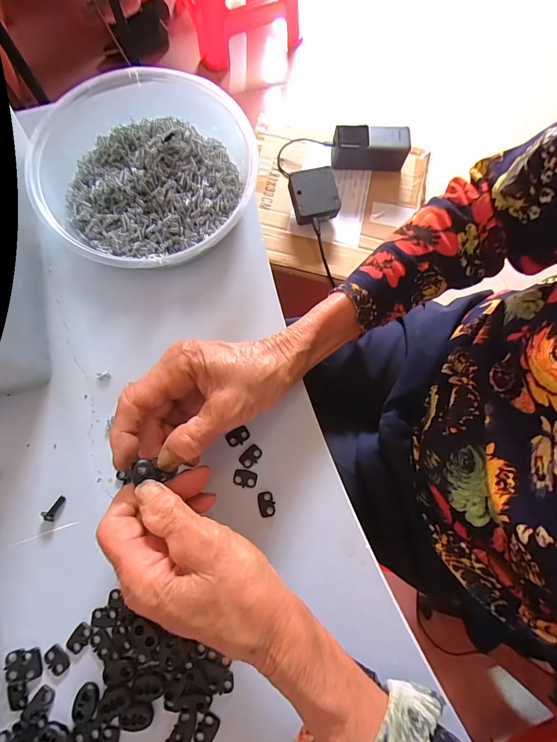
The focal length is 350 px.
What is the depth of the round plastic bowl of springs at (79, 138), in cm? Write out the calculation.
Endpoints: (25, 167), (257, 167)
Actual size ≈ 21.1 cm
Size in the image = 257 − 25 = 232 px
Depth = focal length × actual size / size in the image = 350 × 21.1 / 232 = 31.8 cm
